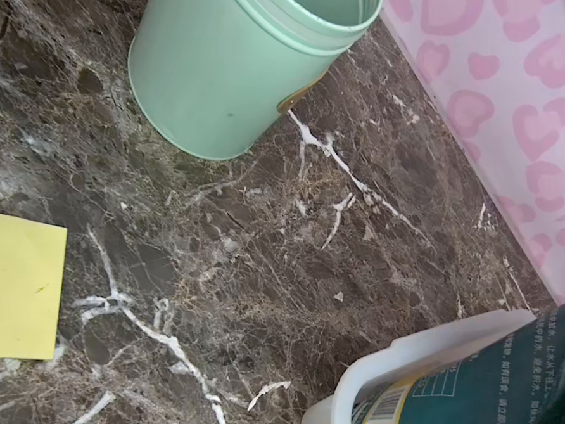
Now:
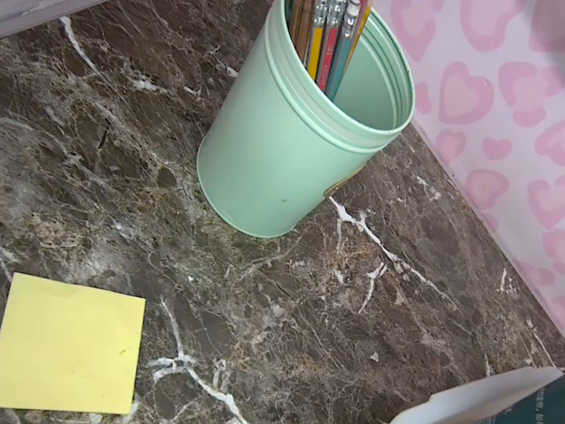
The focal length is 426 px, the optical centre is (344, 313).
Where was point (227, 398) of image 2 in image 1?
[170, 341]
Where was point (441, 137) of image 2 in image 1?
[422, 50]
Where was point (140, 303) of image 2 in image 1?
[61, 233]
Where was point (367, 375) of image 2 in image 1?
[330, 316]
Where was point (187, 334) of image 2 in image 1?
[121, 270]
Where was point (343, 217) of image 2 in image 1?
[307, 139]
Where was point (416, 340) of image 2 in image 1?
[385, 279]
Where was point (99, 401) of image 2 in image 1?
[14, 345]
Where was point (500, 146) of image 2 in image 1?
[486, 64]
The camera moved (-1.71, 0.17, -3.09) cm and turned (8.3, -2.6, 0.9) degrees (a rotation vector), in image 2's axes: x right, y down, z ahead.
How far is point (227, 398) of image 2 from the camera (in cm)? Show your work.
Match in image 1: (170, 341)
Lens distortion: small
Without the rotation = (170, 341) rotated by (-8.3, 2.6, -0.9) degrees = (190, 406)
Parallax in x = 190 - 227 = -37 px
Pixels from centre = 190 - 344 = -154 px
Depth = (focal length · move right - pixels from centre · move ahead) / parallax = (426 · (-1.71) - (-154) · (-3.09)) / (-37) = (-728.46 - 475.86) / (-37) = -1204.32 / (-37) = 32.5 cm
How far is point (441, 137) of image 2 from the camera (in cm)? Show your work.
Match in image 1: (422, 50)
Lens distortion: small, but non-square pixels can throw off triangulation
Depth by eye ≈ 58.2 cm
